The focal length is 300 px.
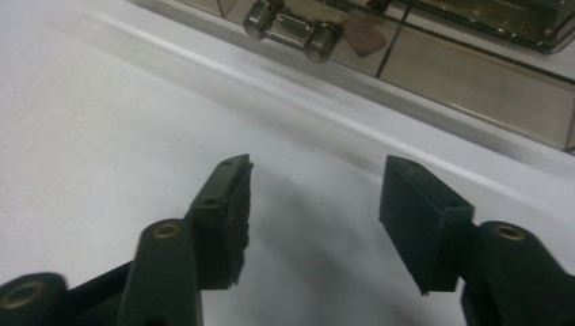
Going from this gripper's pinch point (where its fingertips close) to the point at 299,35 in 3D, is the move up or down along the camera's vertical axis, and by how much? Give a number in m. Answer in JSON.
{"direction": "up", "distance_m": 0.053}

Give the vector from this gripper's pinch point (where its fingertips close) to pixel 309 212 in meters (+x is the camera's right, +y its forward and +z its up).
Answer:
(0.001, 0.009, -0.014)

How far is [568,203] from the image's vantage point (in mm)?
126

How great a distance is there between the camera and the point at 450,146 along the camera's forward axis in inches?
5.36

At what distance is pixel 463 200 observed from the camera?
0.069 m

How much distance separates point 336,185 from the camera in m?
0.127

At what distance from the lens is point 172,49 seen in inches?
6.10

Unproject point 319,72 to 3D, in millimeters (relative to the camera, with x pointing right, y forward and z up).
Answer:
(17, 151, 46)

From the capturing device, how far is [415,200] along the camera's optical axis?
0.076 m

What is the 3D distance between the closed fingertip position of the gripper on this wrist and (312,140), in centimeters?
2.9

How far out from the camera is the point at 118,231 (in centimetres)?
11.7

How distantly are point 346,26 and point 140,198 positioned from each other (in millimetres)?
106

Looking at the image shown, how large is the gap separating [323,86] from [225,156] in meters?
0.060

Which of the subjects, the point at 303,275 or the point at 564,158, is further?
the point at 564,158

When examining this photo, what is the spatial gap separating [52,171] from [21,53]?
0.244 feet

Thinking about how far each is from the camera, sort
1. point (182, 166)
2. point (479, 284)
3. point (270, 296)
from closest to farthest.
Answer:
point (479, 284), point (270, 296), point (182, 166)

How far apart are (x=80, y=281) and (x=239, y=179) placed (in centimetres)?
8.0

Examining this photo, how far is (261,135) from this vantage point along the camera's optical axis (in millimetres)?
136

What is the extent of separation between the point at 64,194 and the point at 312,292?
10.9cm

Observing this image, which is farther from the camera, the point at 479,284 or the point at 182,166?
the point at 182,166

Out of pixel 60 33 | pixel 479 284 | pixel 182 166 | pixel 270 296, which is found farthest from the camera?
pixel 60 33

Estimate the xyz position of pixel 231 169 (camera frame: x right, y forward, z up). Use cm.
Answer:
(-1.6, 8.5, -0.2)

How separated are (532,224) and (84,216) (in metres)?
0.184

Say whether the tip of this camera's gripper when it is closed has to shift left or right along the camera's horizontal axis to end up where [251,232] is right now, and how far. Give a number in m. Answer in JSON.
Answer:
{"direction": "left", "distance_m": 0.023}

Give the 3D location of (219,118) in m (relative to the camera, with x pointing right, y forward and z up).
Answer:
(-0.032, 0.139, 0.021)

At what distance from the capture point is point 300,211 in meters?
0.122
